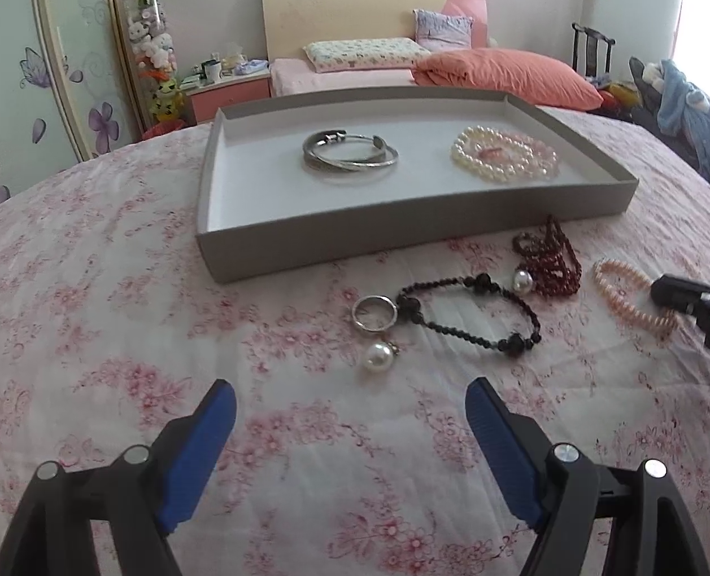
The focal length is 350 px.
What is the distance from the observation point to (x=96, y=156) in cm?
117.9

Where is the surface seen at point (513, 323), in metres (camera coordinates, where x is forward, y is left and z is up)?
(0.159, -0.079, -0.017)

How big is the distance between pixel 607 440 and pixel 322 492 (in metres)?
0.125

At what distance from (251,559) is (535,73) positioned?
1.488 metres

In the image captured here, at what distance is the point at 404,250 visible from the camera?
19.3 centimetres

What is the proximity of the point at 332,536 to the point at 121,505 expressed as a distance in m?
0.077

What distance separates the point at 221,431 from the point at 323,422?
0.147 ft

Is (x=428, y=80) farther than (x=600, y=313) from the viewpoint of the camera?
Yes

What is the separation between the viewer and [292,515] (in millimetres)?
103

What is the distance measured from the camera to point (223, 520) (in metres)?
0.099

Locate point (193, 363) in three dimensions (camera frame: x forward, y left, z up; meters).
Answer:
(0.144, 0.074, -0.034)

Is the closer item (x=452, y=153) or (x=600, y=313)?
(x=600, y=313)

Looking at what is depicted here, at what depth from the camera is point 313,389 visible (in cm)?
13.8

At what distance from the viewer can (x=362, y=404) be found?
0.437 feet

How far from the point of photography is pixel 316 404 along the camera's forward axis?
133 millimetres

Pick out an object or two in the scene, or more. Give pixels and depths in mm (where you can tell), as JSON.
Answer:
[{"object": "dark red bracelet", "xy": [552, 261]}, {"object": "silver ring", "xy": [374, 315]}, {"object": "black bead bracelet", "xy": [471, 310]}, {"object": "nightstand", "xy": [234, 91], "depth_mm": 1570}, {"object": "grey tray", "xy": [408, 227], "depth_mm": 182}, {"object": "loose pearl", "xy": [374, 358], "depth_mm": 141}]

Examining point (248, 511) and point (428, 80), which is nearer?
point (248, 511)

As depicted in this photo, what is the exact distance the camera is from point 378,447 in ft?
0.397
